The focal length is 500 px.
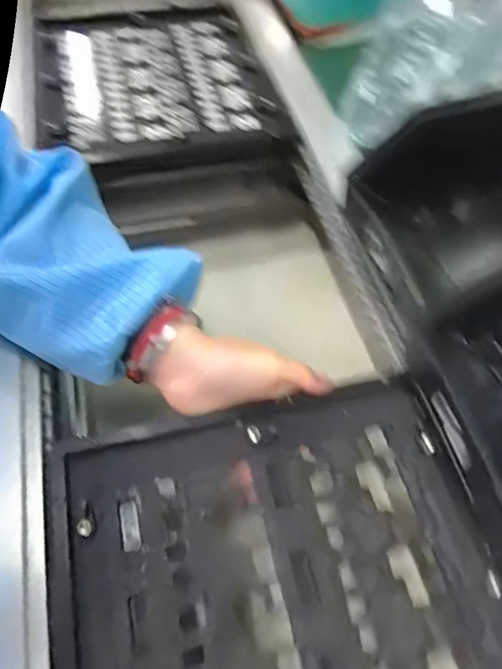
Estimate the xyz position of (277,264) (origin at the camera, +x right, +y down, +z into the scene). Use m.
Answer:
(0.032, -0.085, 0.599)

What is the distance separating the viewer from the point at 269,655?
0.283 m

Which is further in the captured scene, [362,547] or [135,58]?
[135,58]

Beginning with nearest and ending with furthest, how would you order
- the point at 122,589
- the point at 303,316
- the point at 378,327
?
the point at 122,589 < the point at 378,327 < the point at 303,316

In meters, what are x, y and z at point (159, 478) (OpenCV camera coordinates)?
(-0.061, 0.097, 0.335)

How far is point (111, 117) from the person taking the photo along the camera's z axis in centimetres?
56.6

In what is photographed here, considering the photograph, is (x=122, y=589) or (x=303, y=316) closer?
(x=122, y=589)

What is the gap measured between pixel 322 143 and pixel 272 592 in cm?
44.6

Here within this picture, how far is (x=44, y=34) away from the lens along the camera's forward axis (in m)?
0.660

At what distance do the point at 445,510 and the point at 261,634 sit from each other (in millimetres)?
140

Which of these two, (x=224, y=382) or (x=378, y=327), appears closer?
(x=224, y=382)

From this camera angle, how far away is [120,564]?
306 millimetres

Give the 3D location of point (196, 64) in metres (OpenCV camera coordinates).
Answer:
(-0.070, -0.343, 0.633)

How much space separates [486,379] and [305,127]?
0.365 m

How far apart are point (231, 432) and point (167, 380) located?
0.061 meters

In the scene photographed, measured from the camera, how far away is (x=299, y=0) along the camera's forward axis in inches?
29.39

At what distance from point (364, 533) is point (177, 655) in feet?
0.437

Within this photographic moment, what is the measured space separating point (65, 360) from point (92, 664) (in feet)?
0.594

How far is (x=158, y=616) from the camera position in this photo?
0.960ft

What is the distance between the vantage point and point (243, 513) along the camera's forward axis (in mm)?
329

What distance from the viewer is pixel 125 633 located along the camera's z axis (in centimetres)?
28.6

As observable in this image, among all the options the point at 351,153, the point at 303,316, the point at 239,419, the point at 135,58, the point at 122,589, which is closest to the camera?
the point at 122,589

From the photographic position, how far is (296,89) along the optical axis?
1.974ft
